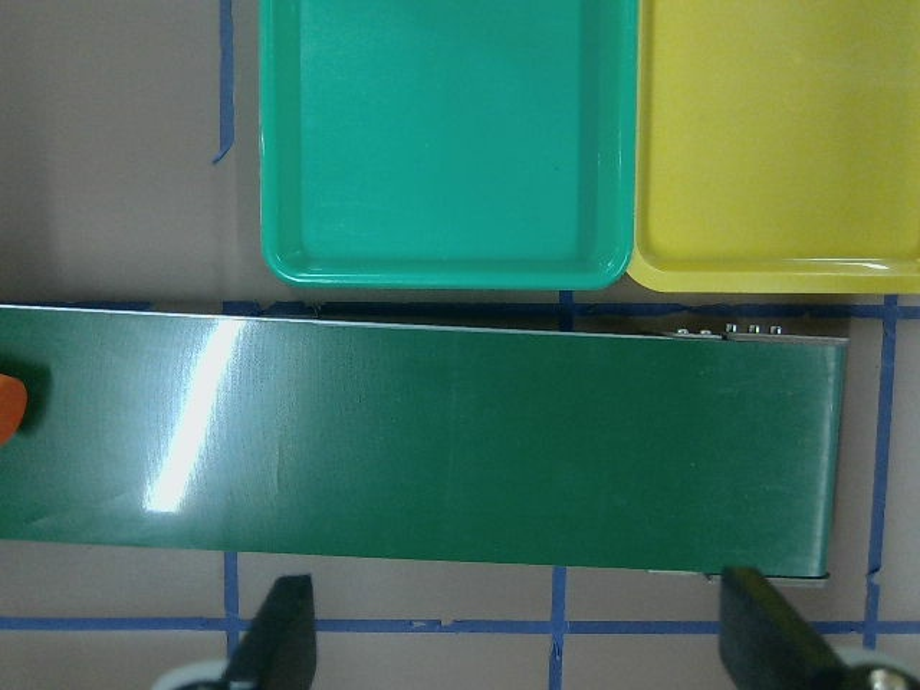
(1) How far back from the lens is the green tray seen at (449, 140) (metres)? No need to be exact. Digits only.
Solution: 0.47
(2) What planar nudge makes the fingers point straight at the green tray seen at (449, 140) (metres)? No need to be exact. Digits only. Positive means left and down.
Solution: 0.02, -0.17
